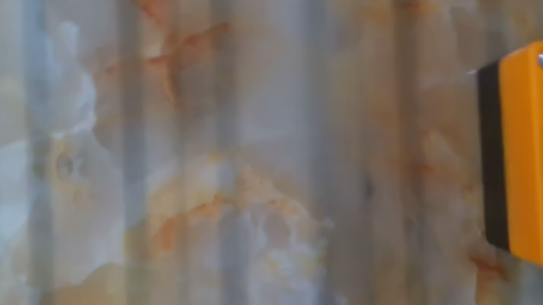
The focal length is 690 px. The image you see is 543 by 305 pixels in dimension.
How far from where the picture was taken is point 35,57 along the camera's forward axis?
300 millimetres

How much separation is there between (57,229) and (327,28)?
0.144m

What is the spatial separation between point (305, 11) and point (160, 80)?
0.069m

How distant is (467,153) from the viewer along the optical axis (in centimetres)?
29.6

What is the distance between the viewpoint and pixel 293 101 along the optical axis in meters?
0.298

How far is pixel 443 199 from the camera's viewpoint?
0.296 meters

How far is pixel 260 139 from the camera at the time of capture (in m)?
0.297

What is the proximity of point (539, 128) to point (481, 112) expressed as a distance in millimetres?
61

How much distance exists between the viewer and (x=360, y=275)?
0.971 feet

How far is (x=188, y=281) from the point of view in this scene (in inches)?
11.68

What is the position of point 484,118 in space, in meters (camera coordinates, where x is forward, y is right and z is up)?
(0.289, 0.090, 0.015)

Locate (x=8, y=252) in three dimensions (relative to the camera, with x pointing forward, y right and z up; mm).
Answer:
(298, -111, -42)

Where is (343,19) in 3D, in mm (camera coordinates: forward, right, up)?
(298, 32, 58)

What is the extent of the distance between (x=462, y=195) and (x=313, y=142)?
0.069 meters

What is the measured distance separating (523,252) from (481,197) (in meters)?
0.048

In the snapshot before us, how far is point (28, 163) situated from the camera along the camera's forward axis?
29.9 cm

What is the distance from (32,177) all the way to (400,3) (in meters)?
0.175

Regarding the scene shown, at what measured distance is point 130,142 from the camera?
298mm
